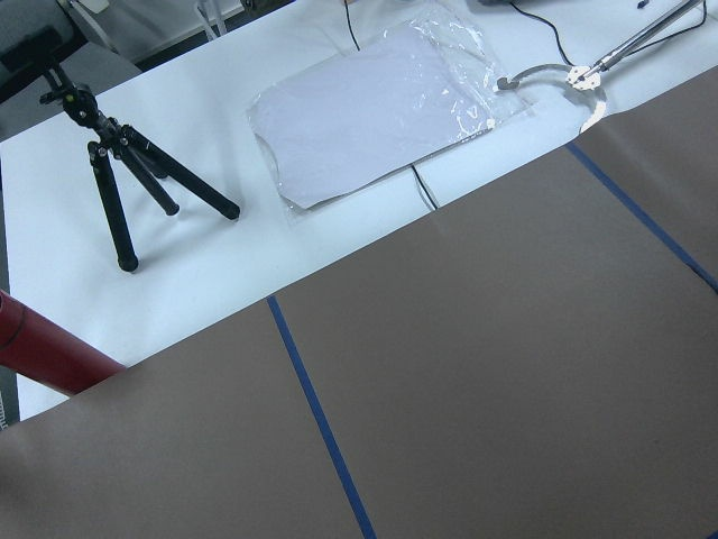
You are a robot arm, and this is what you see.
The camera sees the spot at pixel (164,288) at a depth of 77.1 centimetres.
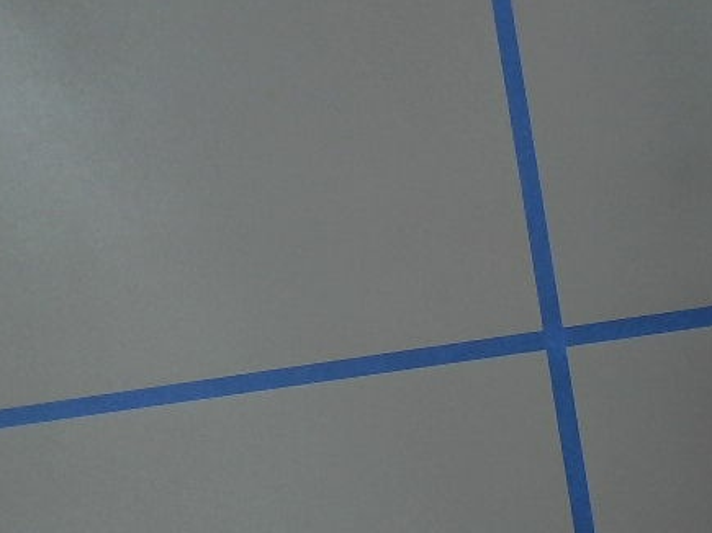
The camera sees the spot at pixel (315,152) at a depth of 41.0 centimetres.
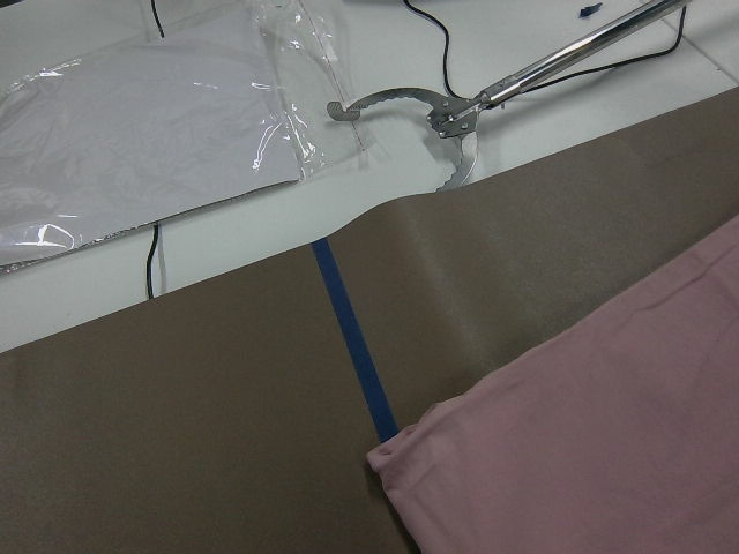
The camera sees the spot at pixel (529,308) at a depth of 28.7 centimetres.
